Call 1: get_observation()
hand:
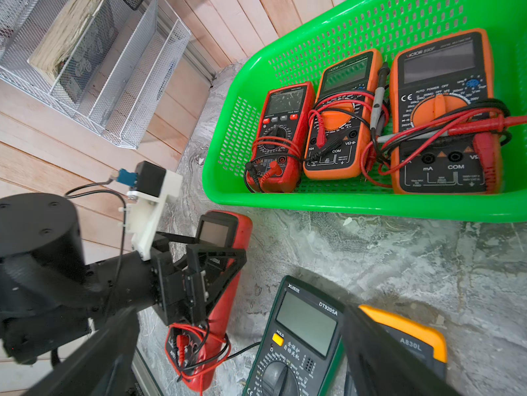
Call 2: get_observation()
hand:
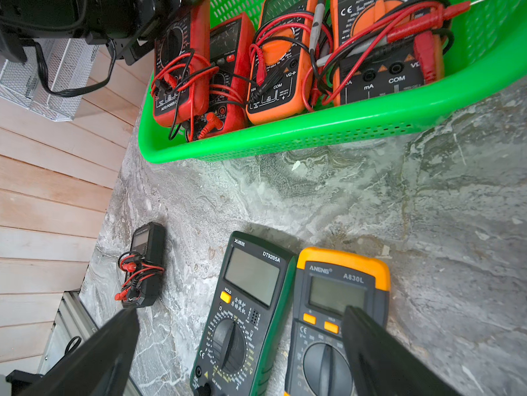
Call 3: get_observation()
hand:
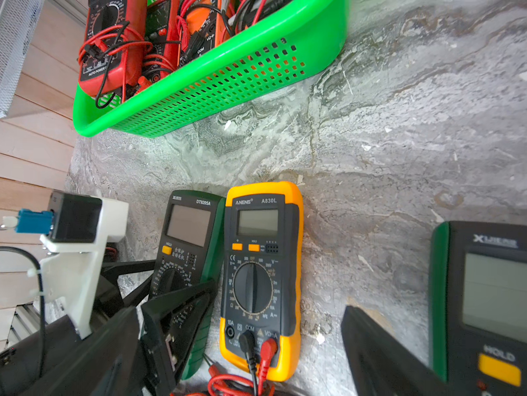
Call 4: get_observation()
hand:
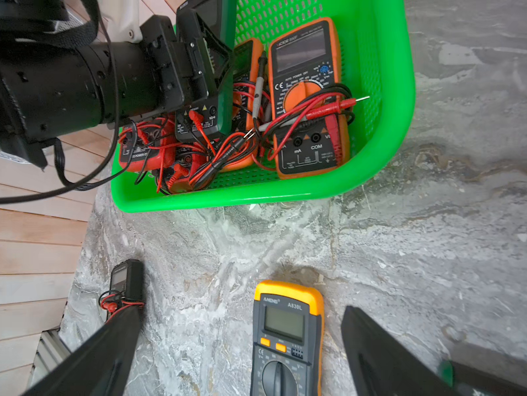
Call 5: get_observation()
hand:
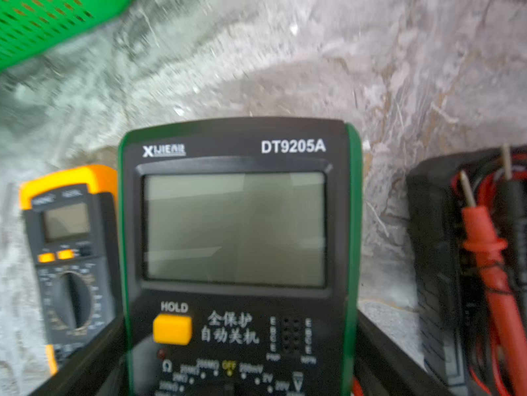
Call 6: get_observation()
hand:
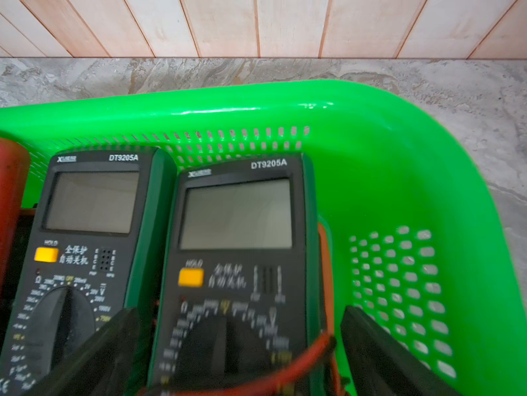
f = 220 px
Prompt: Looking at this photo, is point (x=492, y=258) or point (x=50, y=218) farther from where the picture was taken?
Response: point (x=50, y=218)

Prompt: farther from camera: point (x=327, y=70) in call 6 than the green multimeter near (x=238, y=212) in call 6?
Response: yes

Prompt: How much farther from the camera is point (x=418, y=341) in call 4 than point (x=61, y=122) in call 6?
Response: 75mm

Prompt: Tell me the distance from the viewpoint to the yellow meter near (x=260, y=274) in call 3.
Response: 182mm

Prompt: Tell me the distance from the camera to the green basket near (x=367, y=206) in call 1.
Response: 194mm

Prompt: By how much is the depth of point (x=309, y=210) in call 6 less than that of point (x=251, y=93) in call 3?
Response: 121mm

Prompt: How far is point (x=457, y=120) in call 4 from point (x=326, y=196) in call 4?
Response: 157mm

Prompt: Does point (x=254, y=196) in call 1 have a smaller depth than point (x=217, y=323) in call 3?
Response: no

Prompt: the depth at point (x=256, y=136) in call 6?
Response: 134mm

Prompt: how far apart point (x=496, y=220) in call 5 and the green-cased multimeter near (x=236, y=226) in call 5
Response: 111mm

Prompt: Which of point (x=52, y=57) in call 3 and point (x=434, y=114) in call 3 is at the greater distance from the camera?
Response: point (x=52, y=57) in call 3

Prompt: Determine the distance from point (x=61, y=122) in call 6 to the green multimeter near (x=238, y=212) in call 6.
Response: 126mm

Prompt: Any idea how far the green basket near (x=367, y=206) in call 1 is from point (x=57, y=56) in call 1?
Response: 537mm

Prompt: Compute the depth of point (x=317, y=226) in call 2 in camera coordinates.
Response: 237mm

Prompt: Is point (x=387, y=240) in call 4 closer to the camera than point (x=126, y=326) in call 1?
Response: no

